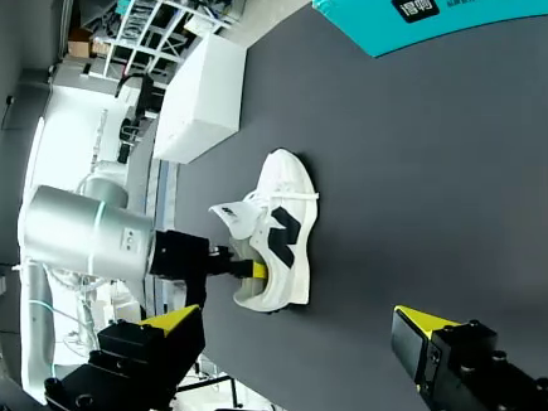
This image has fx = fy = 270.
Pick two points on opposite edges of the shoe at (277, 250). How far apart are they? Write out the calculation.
Actual span ≈ 22.6 cm
Edge pixels: (258, 179), (291, 301)
Apparent span = sqrt((291 - 258)^2 + (301 - 179)^2) = 126 px
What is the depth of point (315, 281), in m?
0.451
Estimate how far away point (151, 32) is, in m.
3.055
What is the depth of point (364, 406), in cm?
34.7
